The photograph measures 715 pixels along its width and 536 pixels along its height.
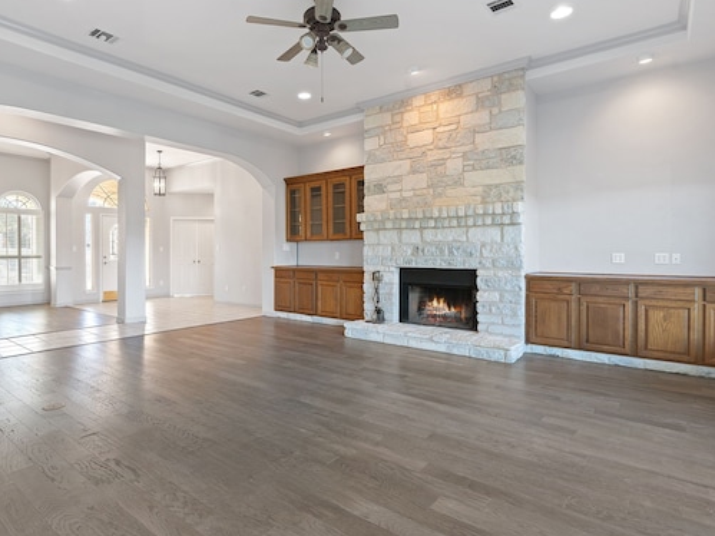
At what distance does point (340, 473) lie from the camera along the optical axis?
2.39 metres

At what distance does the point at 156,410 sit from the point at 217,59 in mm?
3842

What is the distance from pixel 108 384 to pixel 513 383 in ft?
12.3

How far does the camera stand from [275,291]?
26.5 feet

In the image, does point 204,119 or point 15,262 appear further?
point 15,262

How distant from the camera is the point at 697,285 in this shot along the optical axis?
177 inches

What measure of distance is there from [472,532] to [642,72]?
542cm

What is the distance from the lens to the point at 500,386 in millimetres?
4035

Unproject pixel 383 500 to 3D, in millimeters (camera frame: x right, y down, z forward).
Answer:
(118, 1146, 2143)

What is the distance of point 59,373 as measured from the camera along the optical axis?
405 centimetres

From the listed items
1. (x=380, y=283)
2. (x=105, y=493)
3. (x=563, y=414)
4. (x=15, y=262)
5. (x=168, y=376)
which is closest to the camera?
(x=105, y=493)

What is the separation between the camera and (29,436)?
2.66m

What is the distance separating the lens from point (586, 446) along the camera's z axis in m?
2.85

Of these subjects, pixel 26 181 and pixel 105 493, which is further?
pixel 26 181

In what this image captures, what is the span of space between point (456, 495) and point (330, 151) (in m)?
6.69

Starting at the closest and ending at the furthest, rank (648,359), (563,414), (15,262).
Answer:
(563,414), (648,359), (15,262)

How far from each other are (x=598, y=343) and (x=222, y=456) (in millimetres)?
4265

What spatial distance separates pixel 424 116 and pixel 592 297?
306 cm

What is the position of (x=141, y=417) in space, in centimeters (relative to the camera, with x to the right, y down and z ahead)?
(-160, 110, 303)

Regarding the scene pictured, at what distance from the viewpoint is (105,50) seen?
4415 millimetres

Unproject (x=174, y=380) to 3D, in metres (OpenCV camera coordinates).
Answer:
(-1.74, 1.06, 3.92)

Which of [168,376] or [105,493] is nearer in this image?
[105,493]

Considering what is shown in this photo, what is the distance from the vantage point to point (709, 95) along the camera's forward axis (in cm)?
491
